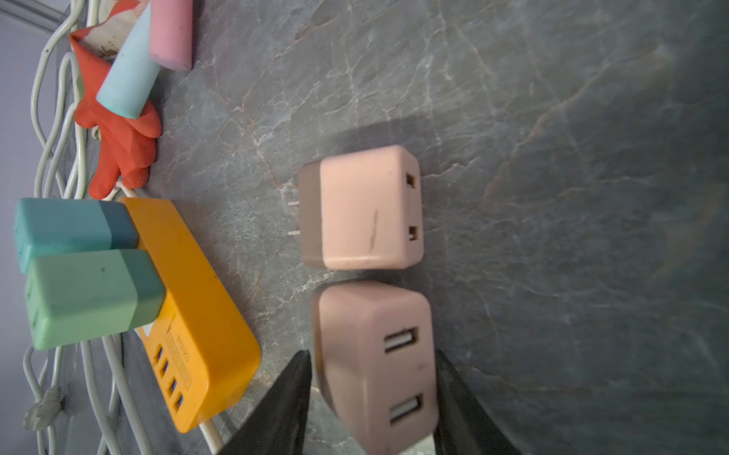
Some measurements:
Is the point at x=634, y=255 further away from the camera than the point at x=195, y=182? Nope.
Tell me how far into the scene the point at x=382, y=192 sits, measured from the camera. Measure in mm. Number only. 86
Tell me the distance from the viewpoint to the point at x=551, y=94. Measure in mm. Number only. 85
Can you tell how far the point at x=654, y=182 is from the camera (mm)? Number only. 72
Which one is closer up, the point at x=647, y=206 or the point at x=435, y=294? point at x=647, y=206
How much distance lies between the point at x=382, y=192 and the point at x=435, y=294, point to point (mm)? Number only. 46
What's the distance between the point at x=551, y=94 and the point at x=634, y=255 (mm)? Number only. 52
